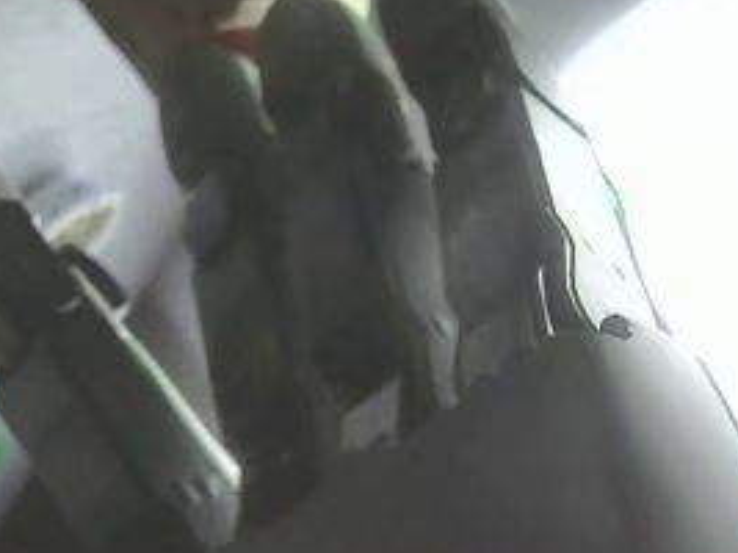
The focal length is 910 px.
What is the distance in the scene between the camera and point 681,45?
0.373m

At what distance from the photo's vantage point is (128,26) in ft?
0.676

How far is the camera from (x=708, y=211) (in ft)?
1.323

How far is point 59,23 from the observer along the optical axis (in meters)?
0.244

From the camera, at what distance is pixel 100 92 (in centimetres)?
29.0

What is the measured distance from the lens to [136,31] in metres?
0.205

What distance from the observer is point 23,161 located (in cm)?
28.2

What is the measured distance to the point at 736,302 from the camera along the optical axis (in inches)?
16.50

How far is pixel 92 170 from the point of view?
327 millimetres
